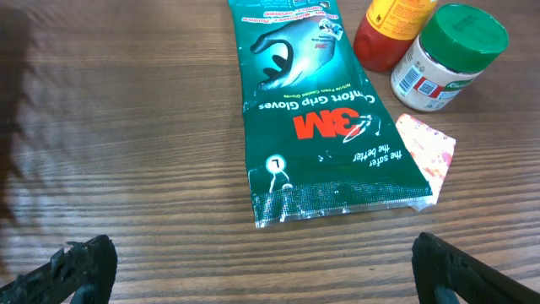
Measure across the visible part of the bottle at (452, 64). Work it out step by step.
Physical size ≈ 6.5 cm
Endpoints: (421, 33), (470, 82)
Apparent size = √((470 − 421)² + (82 − 33)²) = 69 px
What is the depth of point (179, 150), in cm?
24.4
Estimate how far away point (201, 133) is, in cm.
25.4
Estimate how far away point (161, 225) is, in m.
0.212
